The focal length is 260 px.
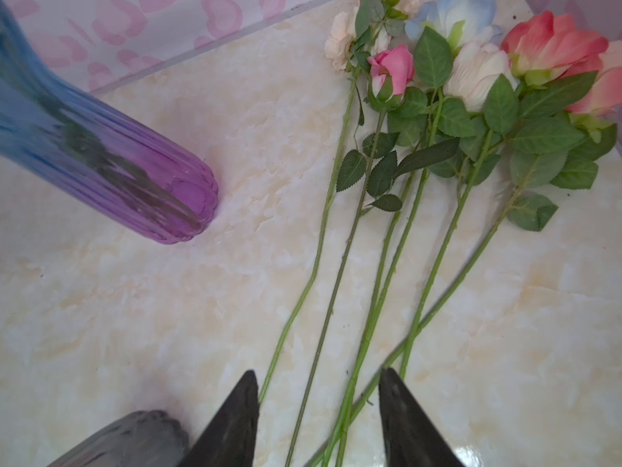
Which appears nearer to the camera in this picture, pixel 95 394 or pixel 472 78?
pixel 472 78

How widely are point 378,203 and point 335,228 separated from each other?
0.060 m

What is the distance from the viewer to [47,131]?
0.169m

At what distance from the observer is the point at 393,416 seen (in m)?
0.071

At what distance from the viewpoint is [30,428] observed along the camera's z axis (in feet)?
1.023

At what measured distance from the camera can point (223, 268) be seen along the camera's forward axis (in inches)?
12.22

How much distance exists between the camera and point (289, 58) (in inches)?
14.38

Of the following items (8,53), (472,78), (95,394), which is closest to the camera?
(8,53)

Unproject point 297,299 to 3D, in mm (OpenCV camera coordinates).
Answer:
(-15, 68, 285)

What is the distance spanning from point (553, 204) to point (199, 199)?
1.180 feet

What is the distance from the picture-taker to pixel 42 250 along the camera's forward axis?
37.1 cm

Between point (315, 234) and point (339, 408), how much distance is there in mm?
166

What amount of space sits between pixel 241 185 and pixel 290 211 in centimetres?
7.4

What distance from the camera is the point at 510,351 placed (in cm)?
23.5

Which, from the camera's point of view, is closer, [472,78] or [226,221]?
[472,78]

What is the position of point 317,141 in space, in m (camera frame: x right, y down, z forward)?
(0.008, -0.107, 0.326)

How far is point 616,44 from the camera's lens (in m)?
0.225

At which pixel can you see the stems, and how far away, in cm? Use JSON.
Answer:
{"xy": [374, 310], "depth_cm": 25.4}
